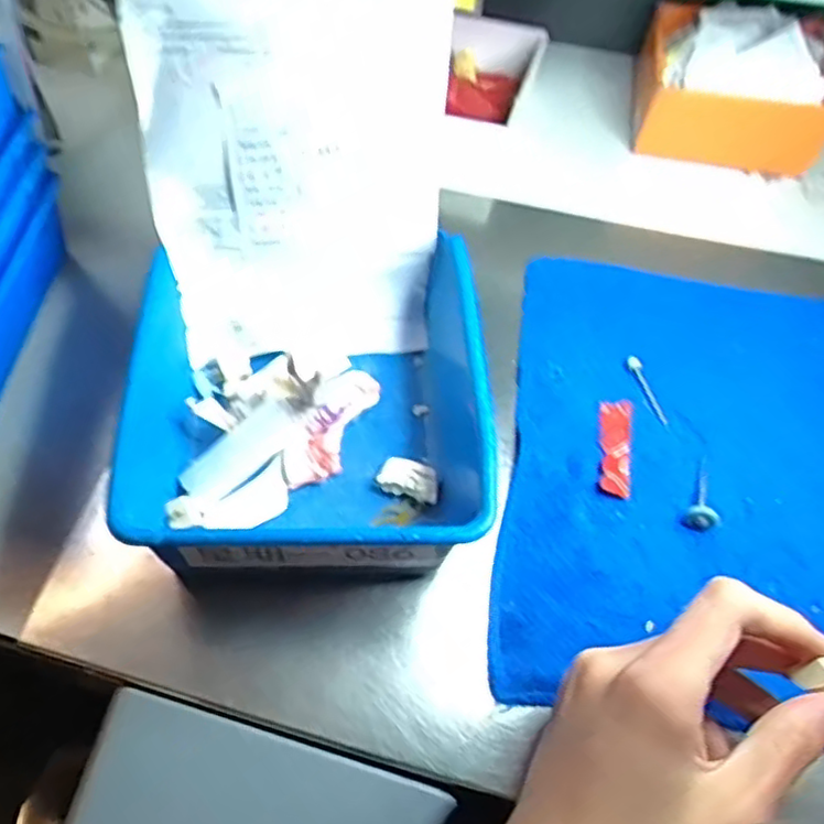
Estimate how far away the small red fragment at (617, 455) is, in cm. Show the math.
Endpoints: (617, 401), (615, 497)
Actual size ≈ 5.1 cm
Apparent size = √((617 - 615)² + (497 - 401)²) = 96 px
Focal length ≈ 720 px
Distance from the camera = focal length × actual size / apparent size = 720 × 5.1 / 96 = 38.2 cm
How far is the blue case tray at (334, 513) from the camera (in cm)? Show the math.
Endpoints: (120, 405), (494, 407)
Actual size ≈ 18.4 cm
Apparent size = √((494 - 120)² + (407 - 405)²) = 374 px
Distance from the camera = focal length × actual size / apparent size = 720 × 18.4 / 374 = 35.4 cm
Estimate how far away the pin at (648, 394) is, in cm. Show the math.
Endpoints: (629, 355), (668, 424)
Actual size ≈ 4.4 cm
Apparent size = √((668 - 629)² + (424 - 355)²) = 79 px
Distance from the camera = focal length × actual size / apparent size = 720 × 4.4 / 79 = 40.1 cm
